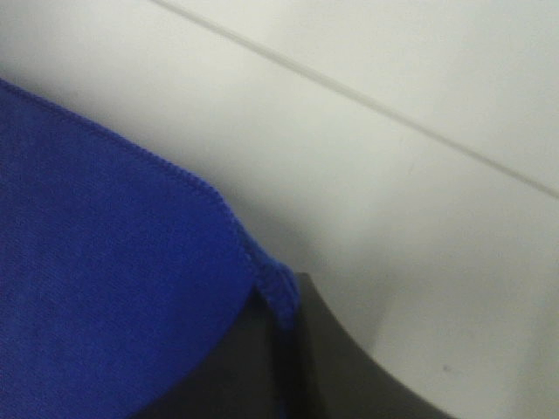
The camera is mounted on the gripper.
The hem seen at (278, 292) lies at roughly 10.6 centimetres from the camera.
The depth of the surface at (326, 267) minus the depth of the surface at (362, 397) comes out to 11.9 centimetres.
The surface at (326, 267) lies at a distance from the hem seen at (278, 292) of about 8.1 centimetres.
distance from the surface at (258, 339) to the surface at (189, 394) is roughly 2.0 centimetres
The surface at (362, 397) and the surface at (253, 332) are 2.8 centimetres apart.
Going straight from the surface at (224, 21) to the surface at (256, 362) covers 18.1 centimetres.
